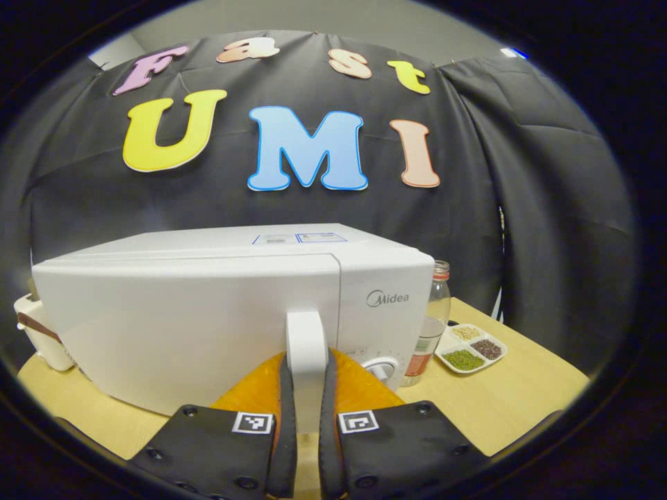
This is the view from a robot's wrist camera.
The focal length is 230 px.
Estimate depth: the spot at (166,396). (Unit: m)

0.126 meters

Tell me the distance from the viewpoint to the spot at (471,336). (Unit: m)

0.400 meters

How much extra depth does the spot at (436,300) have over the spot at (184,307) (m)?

0.139 meters

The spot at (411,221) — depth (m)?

0.700 meters

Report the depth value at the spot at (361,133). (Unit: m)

0.640 meters

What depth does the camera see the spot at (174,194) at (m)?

0.466 meters

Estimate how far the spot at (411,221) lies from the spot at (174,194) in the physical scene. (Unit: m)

0.721 meters

